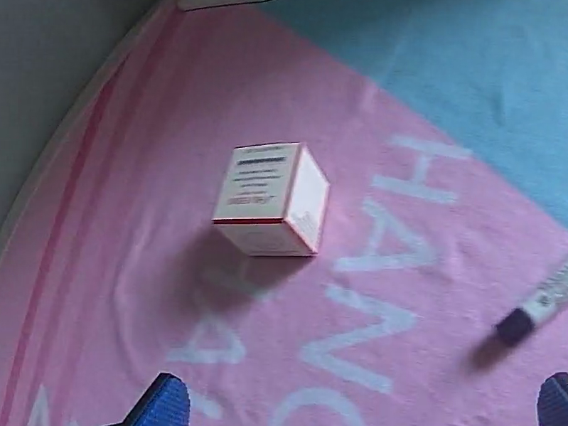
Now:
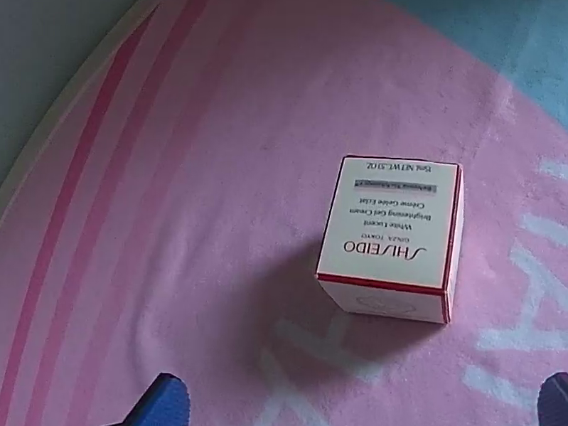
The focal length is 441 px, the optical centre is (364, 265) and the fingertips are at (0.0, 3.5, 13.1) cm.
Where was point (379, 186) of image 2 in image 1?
[252, 163]
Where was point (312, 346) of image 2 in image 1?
[227, 282]
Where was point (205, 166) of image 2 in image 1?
[161, 172]
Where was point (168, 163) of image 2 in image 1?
[136, 175]
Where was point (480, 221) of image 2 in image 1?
[341, 185]
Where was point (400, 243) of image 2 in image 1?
[260, 195]
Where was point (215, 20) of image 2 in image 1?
[171, 63]
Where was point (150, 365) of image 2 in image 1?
[123, 313]
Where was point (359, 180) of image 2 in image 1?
[240, 161]
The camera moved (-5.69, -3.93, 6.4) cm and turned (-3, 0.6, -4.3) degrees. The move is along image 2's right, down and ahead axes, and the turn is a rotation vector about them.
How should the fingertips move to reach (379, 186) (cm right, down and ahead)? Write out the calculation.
In image 1: (252, 163)
Lens distortion: small
Corrected for the turn = (252, 163) rotated by (3, -0.6, 4.3) degrees = (254, 130)
Disparity in x = 254 - 379 = -125 px
Pixels from centre = 254 - 364 = -110 px
Depth = (focal length * move right - pixels from centre * move ahead) / disparity = (441 * (-5.69) - (-110) * 6.4) / (-125) = (-2509.29 - (-704)) / (-125) = -1805.29 / (-125) = 14.4 cm
Right of the camera = (x - centre x) * depth / focal length = (379 - 364) * 14.4 / 441 = 0.5 cm
Down from the camera = (y - centre y) * depth / focal length = (186 - 265) * 14.4 / 441 = -2.6 cm
From the fingertips = (right, down, depth) - fingertips = (0.5, -2.6, 14.4) - (0.0, 3.5, 13.1) = (0.5, -6.1, 1.3) cm
Between the fingers? no
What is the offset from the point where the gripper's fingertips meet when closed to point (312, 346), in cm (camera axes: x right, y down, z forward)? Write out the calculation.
In image 1: (227, 282)
Lens distortion: small
Corrected for the turn = (227, 282) rotated by (3, -0.6, 4.3) degrees = (222, 248)
Disparity in y = 248 - 346 = -98 px
Pixels from centre = 248 - 265 = -17 px
Depth = (focal length * move down - pixels from centre * move ahead) / disparity = (441 * (-3.93) - (-17) * 6.4) / (-98) = (-1733.13 - (-108.8)) / (-98) = -1624.33 / (-98) = 16.6 cm
Right of the camera = (x - centre x) * depth / focal length = (312 - 364) * 16.6 / 441 = -2.0 cm
Down from the camera = (y - centre y) * depth / focal length = (346 - 265) * 16.6 / 441 = 3.0 cm
From the fingertips = (right, down, depth) - fingertips = (-2.0, 3.0, 16.6) - (0.0, 3.5, 13.1) = (-2.0, -0.5, 3.5) cm
Between the fingers? no
